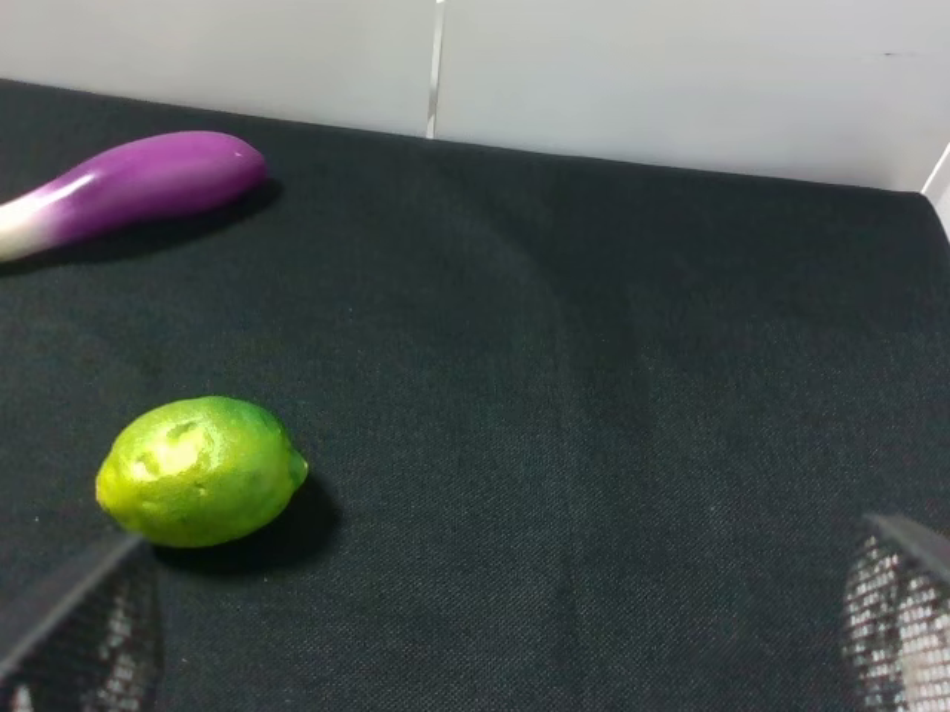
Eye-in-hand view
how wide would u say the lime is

2.8 inches

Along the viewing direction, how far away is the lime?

13.2 inches

